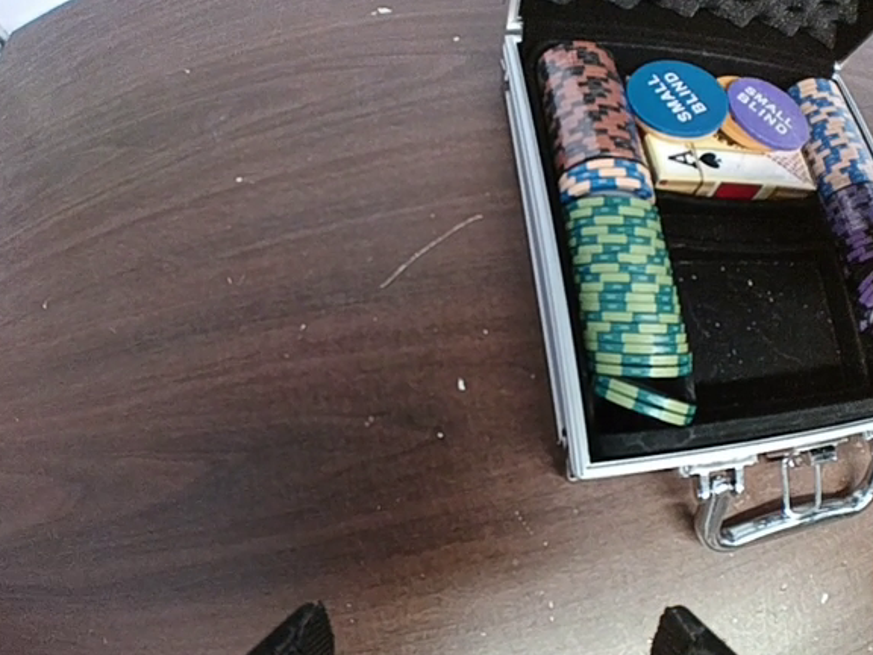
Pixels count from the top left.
Which way must the camera pan, left or right, for the case @ (793, 384) to arrive at the middle of the frame?

right

Turning the picture 90 degrees clockwise into portrait, which half would hold the metal handle, the bottom or top?

bottom

After exchanging the two side halves of this picture, would the left half contain the metal handle?

yes

